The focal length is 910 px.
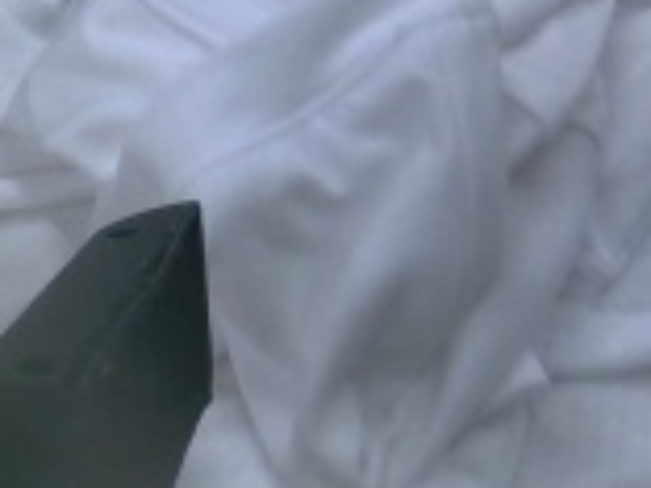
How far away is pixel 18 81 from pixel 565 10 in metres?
0.100

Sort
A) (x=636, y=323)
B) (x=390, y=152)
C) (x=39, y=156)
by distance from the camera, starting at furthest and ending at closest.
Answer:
1. (x=39, y=156)
2. (x=636, y=323)
3. (x=390, y=152)

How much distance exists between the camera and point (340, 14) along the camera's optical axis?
13.2 centimetres

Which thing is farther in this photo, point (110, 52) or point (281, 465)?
point (110, 52)

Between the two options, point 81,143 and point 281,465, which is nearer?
point 281,465

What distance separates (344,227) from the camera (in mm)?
122

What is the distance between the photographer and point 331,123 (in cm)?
12.2

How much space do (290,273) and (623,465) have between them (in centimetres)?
6.0

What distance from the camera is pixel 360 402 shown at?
13.4 cm

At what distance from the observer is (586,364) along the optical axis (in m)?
0.143

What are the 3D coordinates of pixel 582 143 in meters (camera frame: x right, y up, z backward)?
(0.043, 0.017, -0.149)

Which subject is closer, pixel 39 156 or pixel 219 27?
pixel 219 27

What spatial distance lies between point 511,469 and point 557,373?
0.058ft

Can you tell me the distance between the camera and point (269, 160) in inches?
4.75

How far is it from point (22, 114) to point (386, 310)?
0.078 m

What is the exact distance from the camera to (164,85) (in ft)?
0.462

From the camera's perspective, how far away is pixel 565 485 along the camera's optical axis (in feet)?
0.442

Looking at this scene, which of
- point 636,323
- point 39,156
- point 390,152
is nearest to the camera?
point 390,152

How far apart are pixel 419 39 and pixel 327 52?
1.4 centimetres

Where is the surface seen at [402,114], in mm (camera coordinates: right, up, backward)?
(11, 18, -122)

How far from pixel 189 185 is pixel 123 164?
21 millimetres

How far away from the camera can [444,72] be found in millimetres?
122

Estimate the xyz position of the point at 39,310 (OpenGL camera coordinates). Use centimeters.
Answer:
(-2.5, -0.6, -8.3)
